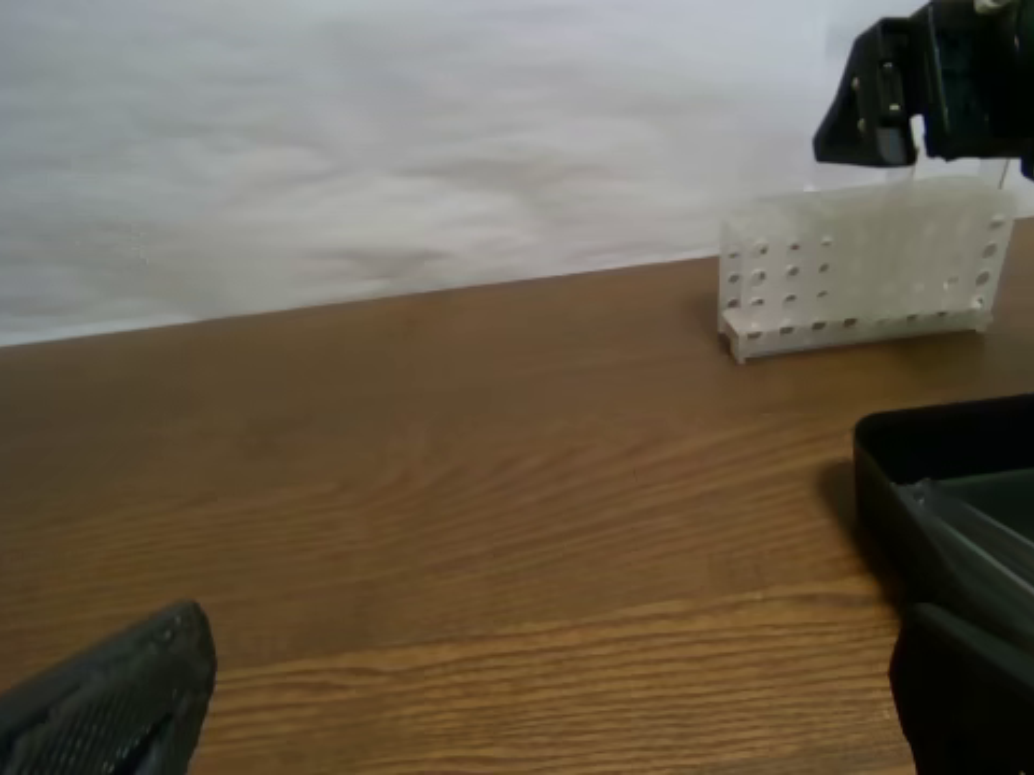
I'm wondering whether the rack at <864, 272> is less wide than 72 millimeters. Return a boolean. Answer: False
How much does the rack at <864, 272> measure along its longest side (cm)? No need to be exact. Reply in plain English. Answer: The estimated length of the rack at <864, 272> is 19 centimeters.
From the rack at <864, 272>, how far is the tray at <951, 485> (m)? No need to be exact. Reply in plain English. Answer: A string stretched from the rack at <864, 272> to the tray at <951, 485> would measure 0.16 meters.
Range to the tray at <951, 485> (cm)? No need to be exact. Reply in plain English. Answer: The z-distance from the camera to the tray at <951, 485> is 35 centimeters.
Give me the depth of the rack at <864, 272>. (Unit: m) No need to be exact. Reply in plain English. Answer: The rack at <864, 272> lies at roughly 0.45 meters from the camera.
